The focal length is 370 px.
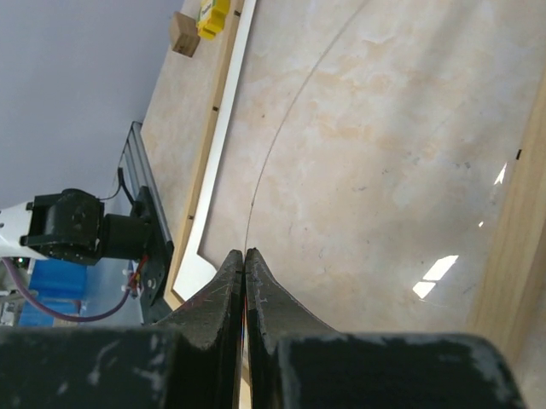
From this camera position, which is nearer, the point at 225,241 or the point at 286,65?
the point at 286,65

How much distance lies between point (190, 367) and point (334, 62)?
26.5 centimetres

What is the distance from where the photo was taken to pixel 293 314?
0.275 ft

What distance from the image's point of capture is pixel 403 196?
0.679ft

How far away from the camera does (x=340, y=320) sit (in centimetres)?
22.9

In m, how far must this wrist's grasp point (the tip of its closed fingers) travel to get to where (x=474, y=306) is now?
0.097

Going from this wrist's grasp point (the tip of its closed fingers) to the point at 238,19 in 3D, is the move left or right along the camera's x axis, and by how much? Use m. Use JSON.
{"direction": "left", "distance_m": 0.027}

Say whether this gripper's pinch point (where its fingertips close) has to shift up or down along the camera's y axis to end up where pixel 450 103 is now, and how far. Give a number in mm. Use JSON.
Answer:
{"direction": "up", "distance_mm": 73}

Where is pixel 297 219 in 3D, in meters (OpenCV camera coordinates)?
(0.018, 0.011, 0.278)

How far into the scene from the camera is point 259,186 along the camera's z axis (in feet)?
1.068

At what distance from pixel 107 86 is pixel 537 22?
2.233 ft

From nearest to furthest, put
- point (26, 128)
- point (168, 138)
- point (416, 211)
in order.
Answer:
point (416, 211) → point (168, 138) → point (26, 128)

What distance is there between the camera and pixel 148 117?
2.132 feet

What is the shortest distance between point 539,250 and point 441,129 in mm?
77

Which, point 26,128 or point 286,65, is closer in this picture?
point 286,65

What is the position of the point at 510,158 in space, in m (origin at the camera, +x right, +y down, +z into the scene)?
(0.104, -0.020, 0.166)

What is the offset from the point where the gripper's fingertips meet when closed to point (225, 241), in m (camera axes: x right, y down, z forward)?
(-0.036, 0.015, 0.211)

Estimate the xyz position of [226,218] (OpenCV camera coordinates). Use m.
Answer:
(-0.047, 0.014, 0.366)

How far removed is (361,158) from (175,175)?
32.8 cm

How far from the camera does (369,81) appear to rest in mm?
240

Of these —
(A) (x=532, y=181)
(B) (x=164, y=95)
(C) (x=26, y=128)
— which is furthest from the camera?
(C) (x=26, y=128)

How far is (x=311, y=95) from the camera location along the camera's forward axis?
0.285 meters

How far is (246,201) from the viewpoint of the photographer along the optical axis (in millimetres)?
340

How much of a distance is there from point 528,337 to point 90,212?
1.490ft

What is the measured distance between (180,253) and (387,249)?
0.888 ft

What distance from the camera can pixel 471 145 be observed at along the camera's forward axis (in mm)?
181

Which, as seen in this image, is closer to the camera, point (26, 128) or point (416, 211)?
point (416, 211)
